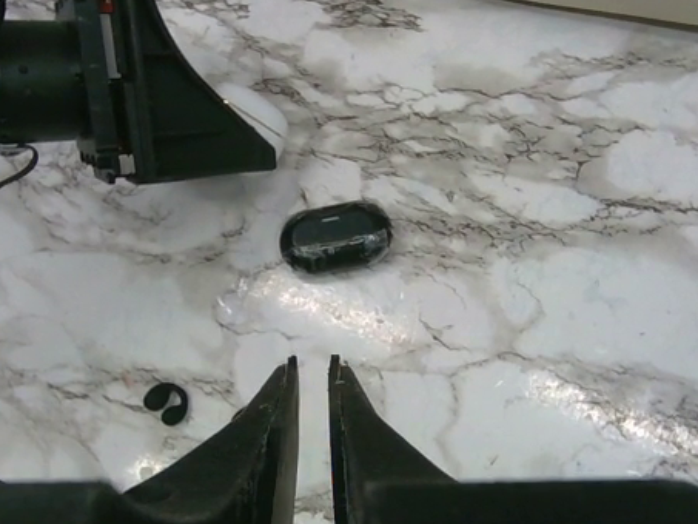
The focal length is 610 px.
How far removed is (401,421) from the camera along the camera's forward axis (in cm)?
34.0

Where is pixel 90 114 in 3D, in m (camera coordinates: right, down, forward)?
(-0.123, -0.070, 0.290)

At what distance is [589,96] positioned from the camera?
1.235ft

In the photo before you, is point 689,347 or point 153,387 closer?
point 689,347

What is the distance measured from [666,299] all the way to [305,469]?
8.82 inches

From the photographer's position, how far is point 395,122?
0.39m

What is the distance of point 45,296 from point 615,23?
40.6 cm

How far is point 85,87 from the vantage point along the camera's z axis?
277 millimetres

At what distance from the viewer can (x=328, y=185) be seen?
1.270ft

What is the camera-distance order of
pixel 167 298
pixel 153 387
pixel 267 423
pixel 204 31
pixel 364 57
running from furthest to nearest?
1. pixel 204 31
2. pixel 364 57
3. pixel 167 298
4. pixel 153 387
5. pixel 267 423

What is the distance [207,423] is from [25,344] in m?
0.14

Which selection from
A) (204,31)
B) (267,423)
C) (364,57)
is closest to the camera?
(267,423)

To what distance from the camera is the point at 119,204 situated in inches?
16.05

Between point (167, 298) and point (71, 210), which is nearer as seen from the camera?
point (167, 298)

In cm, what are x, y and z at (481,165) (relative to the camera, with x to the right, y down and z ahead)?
(8.1, -5.8, 37.5)

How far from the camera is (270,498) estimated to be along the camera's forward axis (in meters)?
0.10

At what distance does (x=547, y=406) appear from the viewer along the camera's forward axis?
0.33 metres

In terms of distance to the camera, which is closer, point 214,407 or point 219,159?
point 219,159

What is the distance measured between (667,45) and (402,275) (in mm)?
214

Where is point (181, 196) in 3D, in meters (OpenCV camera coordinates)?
(-0.111, -0.043, 0.402)

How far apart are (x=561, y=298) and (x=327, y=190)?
15.5cm

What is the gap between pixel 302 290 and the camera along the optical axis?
0.37 meters

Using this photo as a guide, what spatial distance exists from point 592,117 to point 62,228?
0.35m
